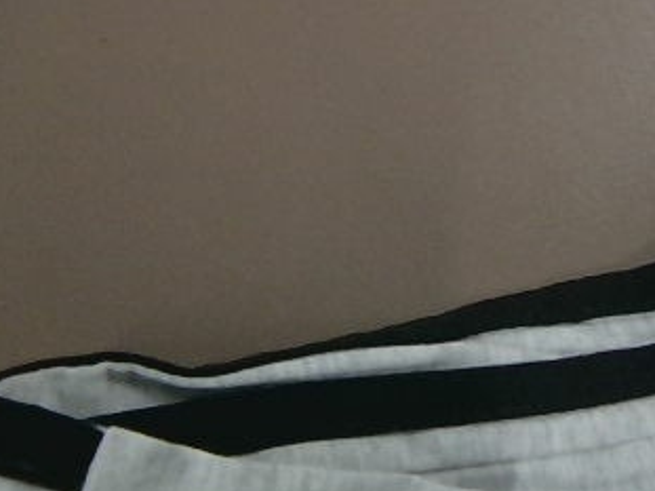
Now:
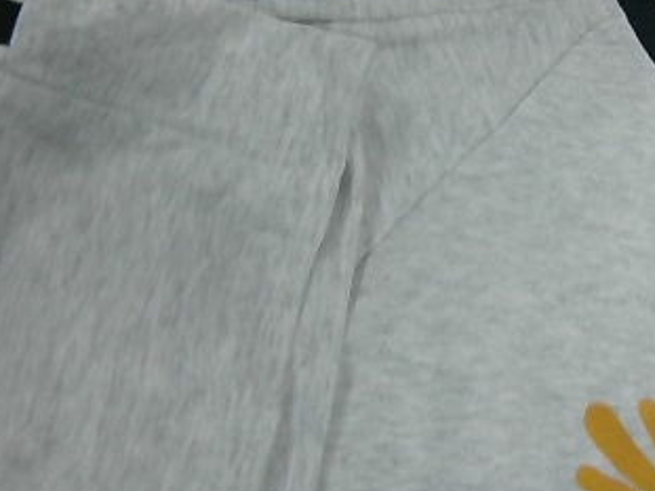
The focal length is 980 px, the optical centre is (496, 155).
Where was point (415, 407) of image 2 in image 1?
out of view
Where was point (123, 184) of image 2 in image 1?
out of view
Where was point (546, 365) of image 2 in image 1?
out of view
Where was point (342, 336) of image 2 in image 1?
out of view
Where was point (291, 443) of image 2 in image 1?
out of view
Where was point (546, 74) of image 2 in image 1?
out of view
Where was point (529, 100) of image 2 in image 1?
out of view
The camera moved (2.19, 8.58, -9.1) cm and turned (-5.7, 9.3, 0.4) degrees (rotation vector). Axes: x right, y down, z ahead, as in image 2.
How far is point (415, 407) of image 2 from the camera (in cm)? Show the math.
In image 1: out of view, so can't triangulate
Depth by eye ~ 27.6 cm
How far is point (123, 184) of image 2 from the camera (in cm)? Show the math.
In image 1: out of view, so can't triangulate
Depth by eye ~ 26.6 cm
